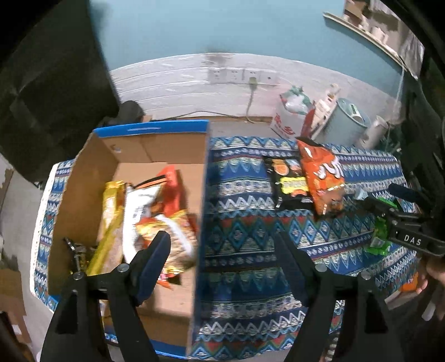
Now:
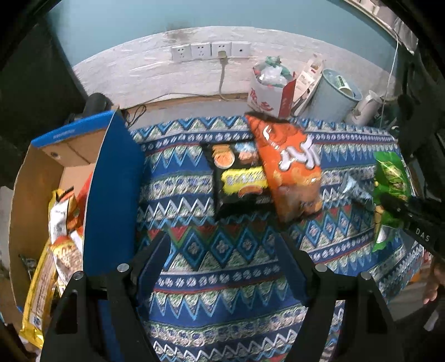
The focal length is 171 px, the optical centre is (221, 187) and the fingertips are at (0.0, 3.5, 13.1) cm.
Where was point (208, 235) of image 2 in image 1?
[269, 224]
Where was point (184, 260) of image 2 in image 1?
[253, 242]
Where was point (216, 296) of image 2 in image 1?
[276, 271]
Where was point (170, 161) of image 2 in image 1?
[237, 167]
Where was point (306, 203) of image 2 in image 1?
[336, 203]
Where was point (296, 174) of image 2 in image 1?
[329, 182]
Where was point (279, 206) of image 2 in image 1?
[317, 204]
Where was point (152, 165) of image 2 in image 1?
[220, 169]
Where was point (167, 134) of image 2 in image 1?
[231, 147]
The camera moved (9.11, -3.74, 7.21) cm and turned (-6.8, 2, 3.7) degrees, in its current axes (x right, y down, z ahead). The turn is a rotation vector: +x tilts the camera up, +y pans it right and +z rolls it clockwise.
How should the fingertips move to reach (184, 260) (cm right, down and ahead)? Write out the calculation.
In image 1: (253, 242)
Lens distortion: too large to triangulate
Estimated depth ≈ 19.2 cm
Right of the camera ≈ -4.5 cm
Down from the camera ≈ 9.0 cm
Offset = (right, down, depth) - fingertips = (-4.5, 9.0, 19.2) - (0.0, 3.5, 13.1) = (-4.5, 5.5, 6.1) cm
If I closed now, would that point be between the fingertips? no
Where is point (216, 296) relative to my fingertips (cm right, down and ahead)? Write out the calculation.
In image 1: (276, 271)
Lens distortion: too large to triangulate
Estimated depth ≈ 18.1 cm
Right of the camera ≈ -0.6 cm
Down from the camera ≈ 13.5 cm
Offset = (right, down, depth) - fingertips = (-0.6, 13.5, 18.1) - (0.0, 3.5, 13.1) = (-0.6, 10.0, 5.0) cm
If I closed now, would that point be between the fingertips? no
